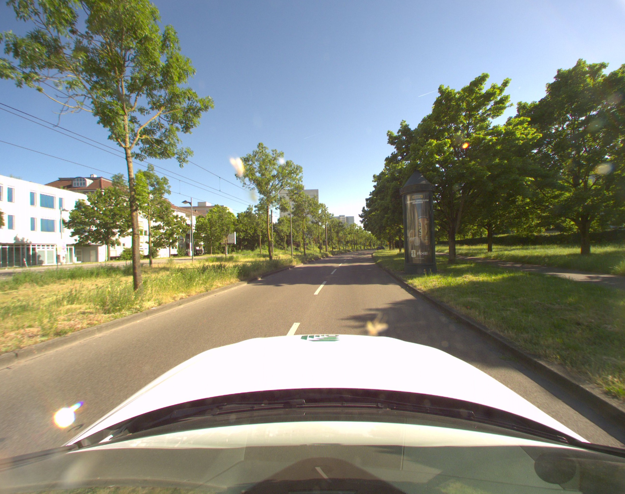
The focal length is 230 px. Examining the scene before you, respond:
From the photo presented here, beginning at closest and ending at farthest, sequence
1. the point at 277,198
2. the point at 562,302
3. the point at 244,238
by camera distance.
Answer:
the point at 562,302
the point at 277,198
the point at 244,238

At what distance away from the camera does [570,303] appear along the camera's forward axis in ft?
15.0

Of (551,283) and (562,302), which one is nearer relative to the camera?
(562,302)

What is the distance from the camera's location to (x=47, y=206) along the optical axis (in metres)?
32.5

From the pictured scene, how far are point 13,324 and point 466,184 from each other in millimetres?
19886

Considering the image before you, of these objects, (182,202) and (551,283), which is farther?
(182,202)

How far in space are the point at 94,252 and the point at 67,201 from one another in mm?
9253

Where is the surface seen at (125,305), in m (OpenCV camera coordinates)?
(-4.12, 1.26, 5.02)

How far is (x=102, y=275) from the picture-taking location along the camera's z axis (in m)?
12.7

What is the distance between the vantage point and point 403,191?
38.8ft

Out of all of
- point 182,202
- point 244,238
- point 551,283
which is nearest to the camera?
point 551,283

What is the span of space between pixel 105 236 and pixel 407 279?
122ft

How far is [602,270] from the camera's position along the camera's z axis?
9.35 meters

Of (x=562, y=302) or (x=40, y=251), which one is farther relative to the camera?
(x=40, y=251)

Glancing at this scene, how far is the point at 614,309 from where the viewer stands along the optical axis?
4.06 metres

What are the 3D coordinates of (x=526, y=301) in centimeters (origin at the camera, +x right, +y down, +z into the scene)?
(448, 117, 498)

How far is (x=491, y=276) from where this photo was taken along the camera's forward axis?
857 centimetres

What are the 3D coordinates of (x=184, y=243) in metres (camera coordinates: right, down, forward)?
(-38.53, -0.51, 67.82)

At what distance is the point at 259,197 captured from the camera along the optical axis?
18.0 m

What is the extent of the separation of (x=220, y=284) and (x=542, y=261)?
16890mm

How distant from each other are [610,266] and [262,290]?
528 inches

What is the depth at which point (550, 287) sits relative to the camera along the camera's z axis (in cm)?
600

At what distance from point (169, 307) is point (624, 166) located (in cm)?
2473
